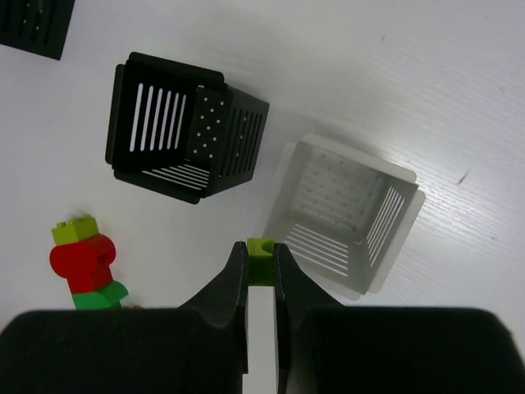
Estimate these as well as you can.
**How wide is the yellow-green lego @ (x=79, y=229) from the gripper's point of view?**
1.0 inches

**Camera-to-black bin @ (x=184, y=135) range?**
12.3 inches

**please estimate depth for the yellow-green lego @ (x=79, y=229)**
13.6 inches

